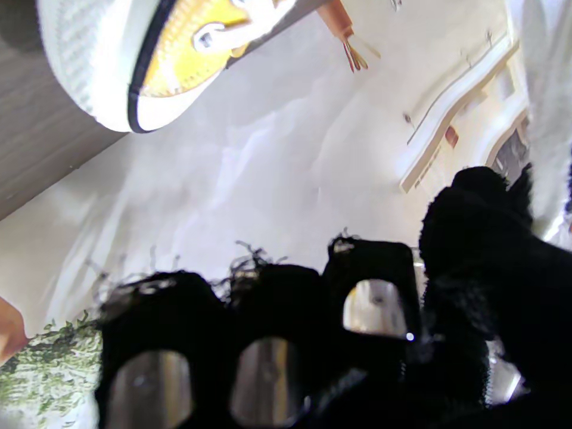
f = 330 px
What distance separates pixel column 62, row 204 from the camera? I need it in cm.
It's about 36.3 centimeters away.

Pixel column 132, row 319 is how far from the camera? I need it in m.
Depth: 0.065 meters.

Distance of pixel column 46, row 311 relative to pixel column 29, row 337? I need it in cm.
It comes to 2.8 centimeters.

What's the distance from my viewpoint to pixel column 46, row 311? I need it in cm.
Somewhere near 35.3 centimeters.

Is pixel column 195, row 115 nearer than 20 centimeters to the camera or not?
Nope.

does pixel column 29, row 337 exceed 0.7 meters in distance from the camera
Nope.

